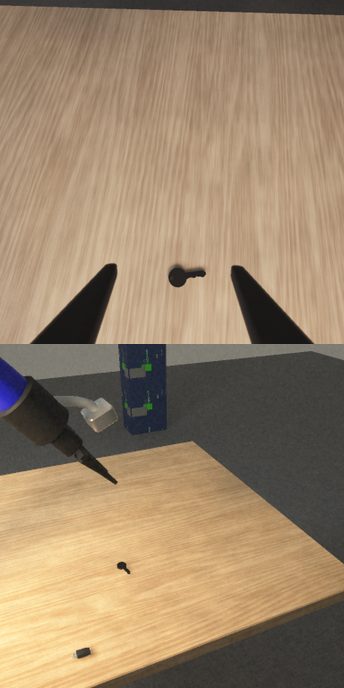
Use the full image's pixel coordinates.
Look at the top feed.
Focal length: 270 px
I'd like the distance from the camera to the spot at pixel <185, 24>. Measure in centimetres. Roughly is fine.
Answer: 42 cm
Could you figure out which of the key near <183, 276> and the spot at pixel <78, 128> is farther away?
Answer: the spot at pixel <78, 128>
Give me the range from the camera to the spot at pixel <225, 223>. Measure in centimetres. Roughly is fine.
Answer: 30 cm
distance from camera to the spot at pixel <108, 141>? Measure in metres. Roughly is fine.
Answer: 0.34 m
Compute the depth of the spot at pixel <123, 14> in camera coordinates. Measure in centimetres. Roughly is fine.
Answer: 44 cm
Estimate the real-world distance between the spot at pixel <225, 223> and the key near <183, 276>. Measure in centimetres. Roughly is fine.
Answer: 7 cm
